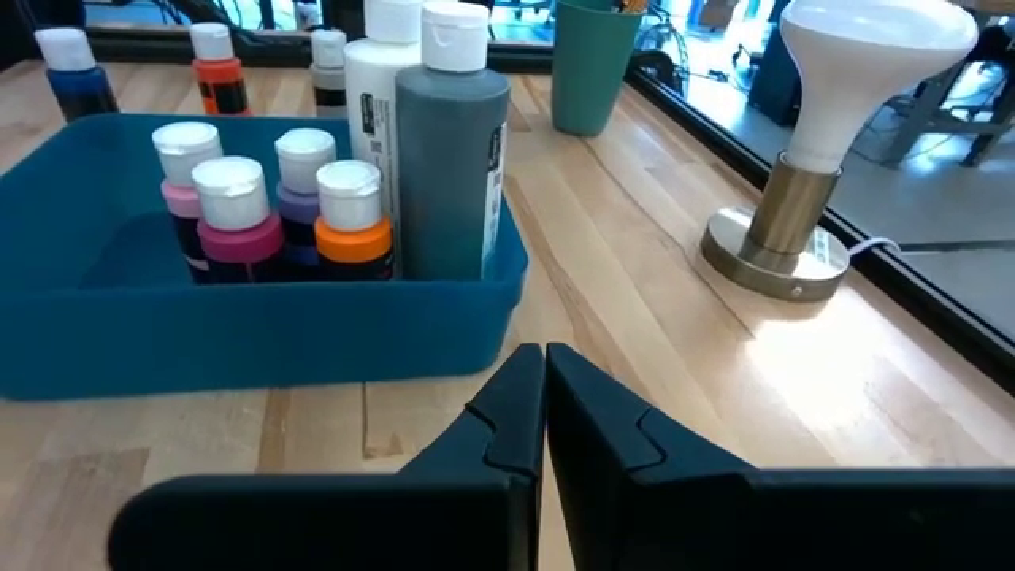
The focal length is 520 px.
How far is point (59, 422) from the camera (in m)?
0.23
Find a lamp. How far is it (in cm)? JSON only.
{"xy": [868, 45], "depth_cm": 25.5}
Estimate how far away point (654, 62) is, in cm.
73.1
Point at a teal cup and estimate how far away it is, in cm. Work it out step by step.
Location: (597, 30)
Endpoints: (554, 65), (626, 70)
Size in the image = √((626 - 554)² + (70 - 65)²) = 72 px
Actual size ≈ 7.0 cm
Distance = focal length × actual size / size in the image = 520 × 7.0 / 72 = 50.6 cm
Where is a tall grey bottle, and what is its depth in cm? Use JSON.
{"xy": [452, 95], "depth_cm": 20.3}
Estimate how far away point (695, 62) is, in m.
4.22
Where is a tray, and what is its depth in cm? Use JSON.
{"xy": [114, 330], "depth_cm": 20.8}
